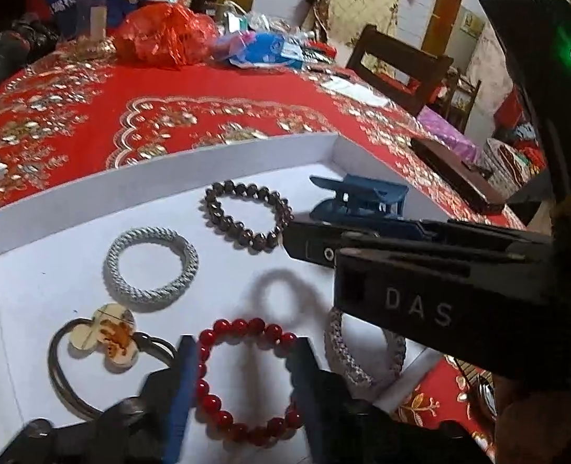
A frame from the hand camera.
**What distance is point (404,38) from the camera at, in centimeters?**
roughly 269.8 centimeters

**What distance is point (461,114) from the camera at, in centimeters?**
roughly 293.8 centimeters

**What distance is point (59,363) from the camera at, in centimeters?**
roughly 12.1 centimeters

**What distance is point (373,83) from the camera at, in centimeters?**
roughly 87.1 centimeters

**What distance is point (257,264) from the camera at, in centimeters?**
roughly 20.6 centimeters

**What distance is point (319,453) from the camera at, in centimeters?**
roughly 6.5 centimeters

